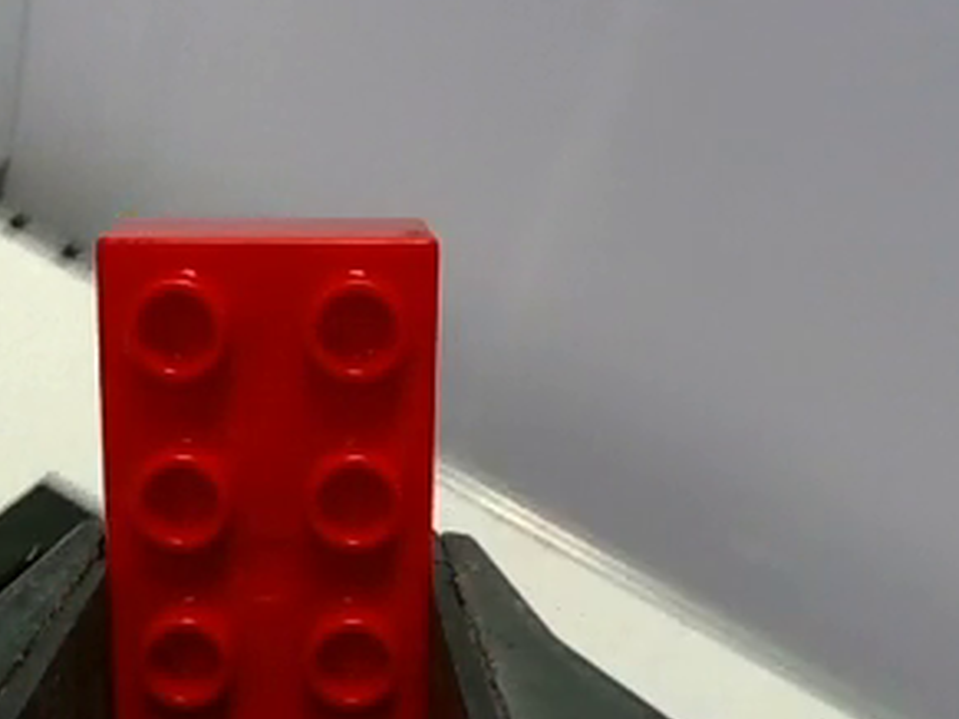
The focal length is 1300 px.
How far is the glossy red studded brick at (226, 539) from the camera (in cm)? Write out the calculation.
Actual size ≈ 3.1 cm
Opposite edges: (110, 539), (430, 539)
Size in the image = 430 − 110 = 320 px
Depth = focal length × actual size / size in the image = 1300 × 3.1 / 320 = 12.6 cm
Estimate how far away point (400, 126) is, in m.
0.49
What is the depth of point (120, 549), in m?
0.12
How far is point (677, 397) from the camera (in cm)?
48.1
